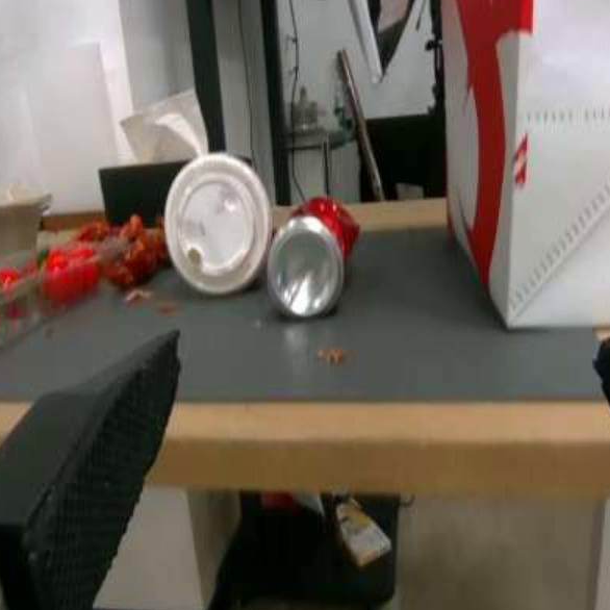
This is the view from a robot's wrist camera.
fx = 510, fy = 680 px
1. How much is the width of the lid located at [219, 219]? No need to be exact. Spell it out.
Nine centimetres.
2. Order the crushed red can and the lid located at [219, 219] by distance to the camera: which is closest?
The crushed red can.
